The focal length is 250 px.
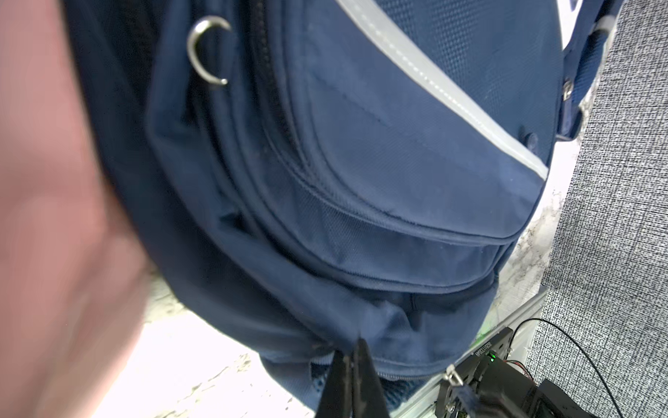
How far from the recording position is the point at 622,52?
0.426 m

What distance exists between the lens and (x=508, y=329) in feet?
1.330

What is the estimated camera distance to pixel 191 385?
0.123 metres

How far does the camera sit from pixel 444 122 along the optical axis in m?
0.089

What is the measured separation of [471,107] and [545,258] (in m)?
0.523

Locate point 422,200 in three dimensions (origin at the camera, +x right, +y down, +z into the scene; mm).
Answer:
(35, -3, 95)

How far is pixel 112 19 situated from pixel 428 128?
0.091m

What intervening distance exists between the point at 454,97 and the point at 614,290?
637 millimetres

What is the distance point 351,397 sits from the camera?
6.8 cm

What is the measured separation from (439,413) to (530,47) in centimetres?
37.0

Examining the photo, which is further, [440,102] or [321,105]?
[440,102]

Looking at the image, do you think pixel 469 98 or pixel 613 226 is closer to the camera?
pixel 469 98

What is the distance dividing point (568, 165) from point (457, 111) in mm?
487

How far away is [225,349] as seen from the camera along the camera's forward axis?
12.8cm

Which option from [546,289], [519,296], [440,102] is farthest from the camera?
[546,289]

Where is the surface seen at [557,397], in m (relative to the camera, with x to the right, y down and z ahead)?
(0.245, 0.192, 0.262)

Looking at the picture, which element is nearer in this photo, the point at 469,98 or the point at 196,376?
the point at 469,98

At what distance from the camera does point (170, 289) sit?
0.314 feet

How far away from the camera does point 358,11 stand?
0.201 feet

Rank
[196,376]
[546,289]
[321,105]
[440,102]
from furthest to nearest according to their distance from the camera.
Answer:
[546,289], [196,376], [440,102], [321,105]

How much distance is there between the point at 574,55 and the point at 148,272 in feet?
1.027

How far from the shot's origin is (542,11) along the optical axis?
0.393 feet

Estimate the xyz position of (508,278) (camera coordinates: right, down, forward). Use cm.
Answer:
(25.9, 9.6, 35.9)
